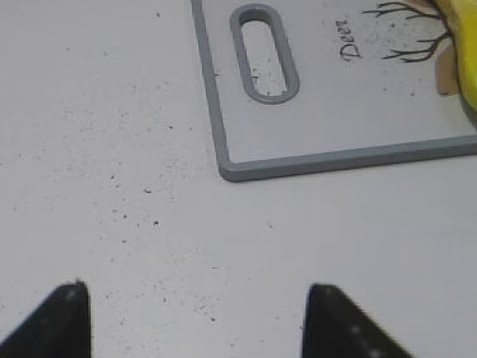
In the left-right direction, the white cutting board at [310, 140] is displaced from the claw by 79 mm to the right.
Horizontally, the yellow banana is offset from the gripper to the right.
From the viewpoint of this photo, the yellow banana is 445 mm away.
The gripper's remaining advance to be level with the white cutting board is 299 mm.
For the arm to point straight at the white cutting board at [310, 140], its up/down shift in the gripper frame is 60 mm down.
